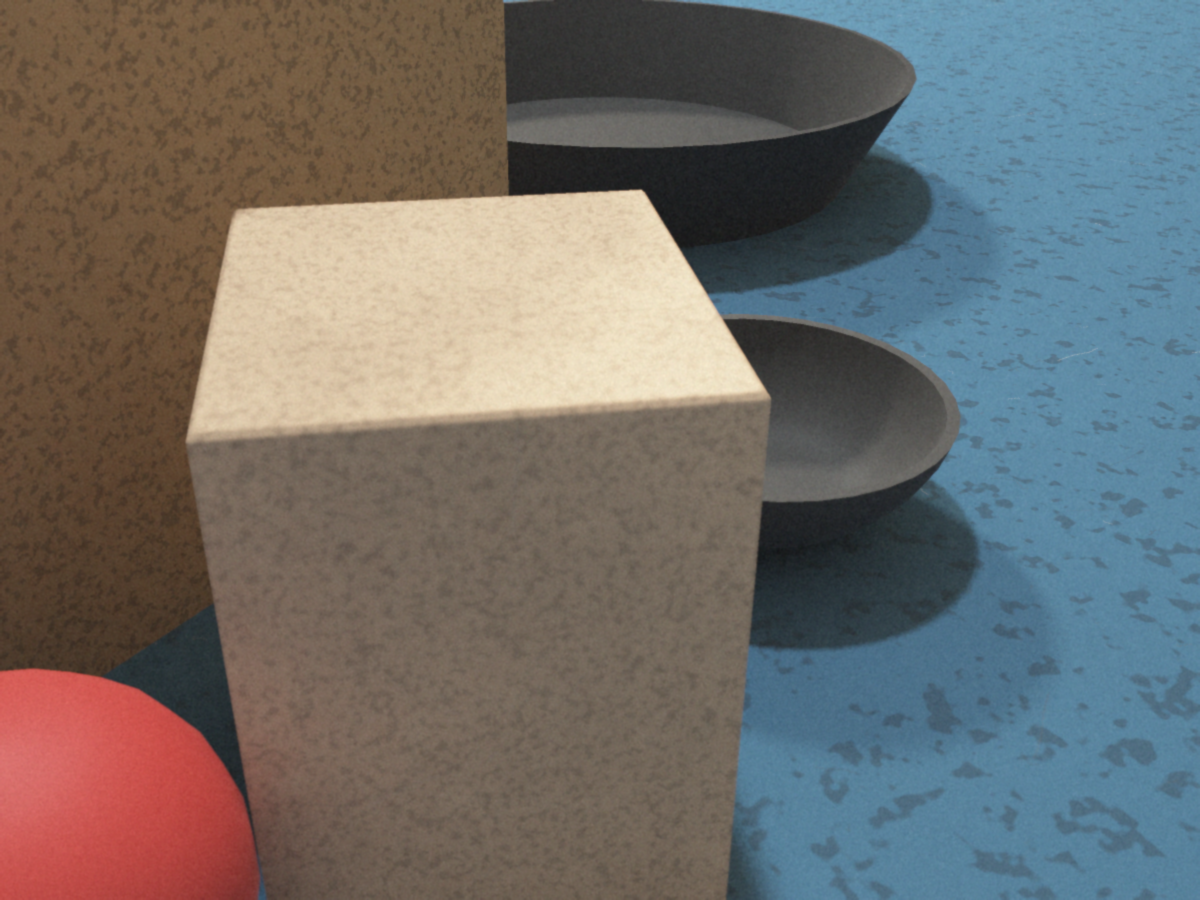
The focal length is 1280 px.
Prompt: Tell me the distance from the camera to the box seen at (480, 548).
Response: The z-distance from the camera to the box seen at (480, 548) is 16.5 centimeters.

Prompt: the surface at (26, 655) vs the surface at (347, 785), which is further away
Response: Of the surface at (26, 655) and the surface at (347, 785), the one with the larger depth is the surface at (26, 655).

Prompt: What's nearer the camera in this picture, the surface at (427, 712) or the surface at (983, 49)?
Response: Depth-wise, of the surface at (427, 712) and the surface at (983, 49), the nearer is the surface at (427, 712).

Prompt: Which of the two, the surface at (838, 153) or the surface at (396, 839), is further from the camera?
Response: Between the surface at (396, 839) and the surface at (838, 153), the one that lies farther from the camera is the surface at (838, 153).

